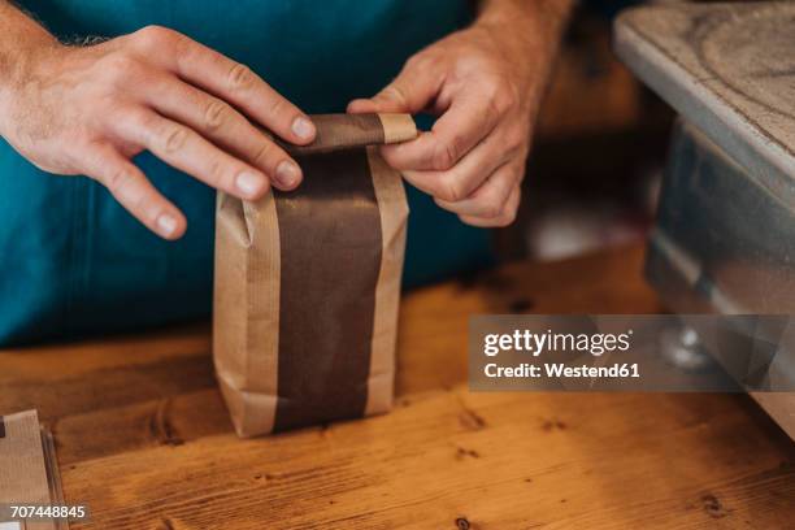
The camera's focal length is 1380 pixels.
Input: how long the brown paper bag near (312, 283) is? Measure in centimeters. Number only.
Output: 18
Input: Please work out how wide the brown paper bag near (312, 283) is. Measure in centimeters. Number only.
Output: 10
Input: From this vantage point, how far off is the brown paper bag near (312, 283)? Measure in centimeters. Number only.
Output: 77
